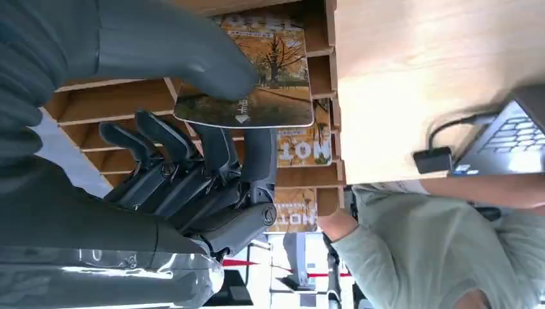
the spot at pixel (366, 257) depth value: 646 millimetres.
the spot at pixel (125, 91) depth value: 215 millimetres.
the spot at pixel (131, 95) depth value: 213 millimetres.
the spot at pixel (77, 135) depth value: 221 millimetres.
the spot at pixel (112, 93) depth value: 214 millimetres.
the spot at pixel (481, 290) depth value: 572 millimetres.
